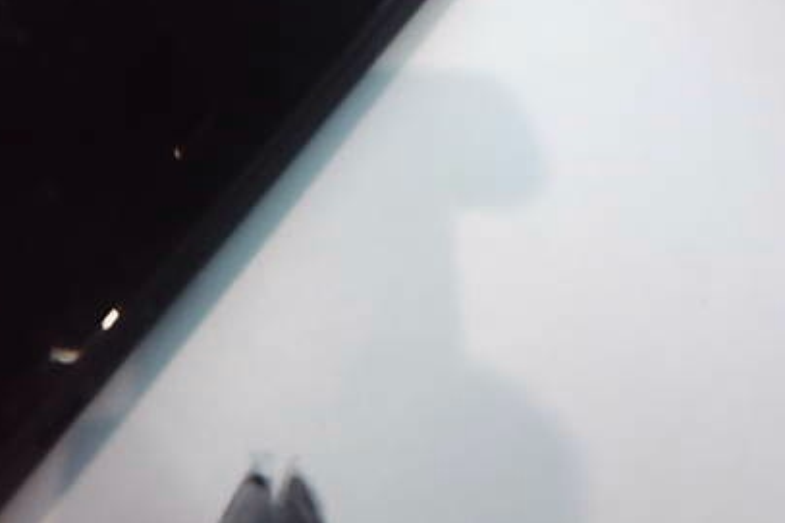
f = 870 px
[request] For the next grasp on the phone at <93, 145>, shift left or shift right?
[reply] left
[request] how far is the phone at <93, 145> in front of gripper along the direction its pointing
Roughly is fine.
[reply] 7 centimetres
